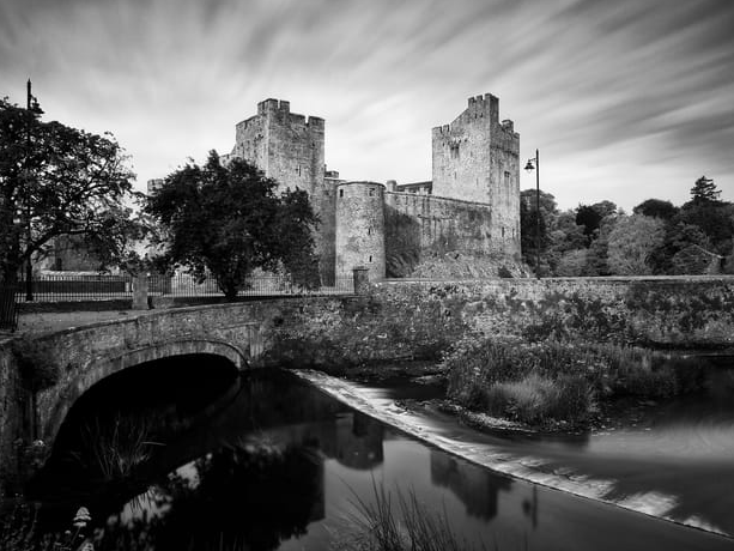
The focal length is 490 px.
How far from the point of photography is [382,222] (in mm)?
30918

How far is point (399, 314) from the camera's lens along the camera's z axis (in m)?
21.8

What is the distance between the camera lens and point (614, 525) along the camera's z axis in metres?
8.05

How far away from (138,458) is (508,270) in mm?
35388

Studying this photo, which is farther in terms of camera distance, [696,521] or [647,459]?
[647,459]

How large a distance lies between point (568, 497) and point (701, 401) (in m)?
9.32

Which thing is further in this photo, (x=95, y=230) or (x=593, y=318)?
(x=593, y=318)

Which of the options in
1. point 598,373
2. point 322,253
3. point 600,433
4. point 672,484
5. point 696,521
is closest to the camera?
point 696,521

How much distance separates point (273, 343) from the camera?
18.9 meters

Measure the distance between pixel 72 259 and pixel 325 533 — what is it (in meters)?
34.8

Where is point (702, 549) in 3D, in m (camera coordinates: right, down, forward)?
(5.00, 4.09, 7.41)

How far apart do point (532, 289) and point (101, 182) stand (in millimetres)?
17704

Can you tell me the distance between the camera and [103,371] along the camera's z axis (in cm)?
1089

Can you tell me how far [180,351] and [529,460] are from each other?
32.8ft

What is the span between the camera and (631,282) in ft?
73.4

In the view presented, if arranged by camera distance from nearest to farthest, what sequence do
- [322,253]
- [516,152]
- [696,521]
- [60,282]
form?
[696,521]
[60,282]
[322,253]
[516,152]

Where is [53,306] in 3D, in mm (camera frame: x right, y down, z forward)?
(-10728, 1042, 16191)

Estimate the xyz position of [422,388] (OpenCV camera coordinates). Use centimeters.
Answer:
(188, 390, 1679)

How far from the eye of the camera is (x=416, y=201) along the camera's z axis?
37.0 m

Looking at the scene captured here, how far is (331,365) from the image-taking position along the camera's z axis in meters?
19.7

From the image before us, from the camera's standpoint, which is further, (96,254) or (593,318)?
(593,318)

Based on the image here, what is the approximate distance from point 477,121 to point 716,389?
98.0 feet

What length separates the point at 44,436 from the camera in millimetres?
8646
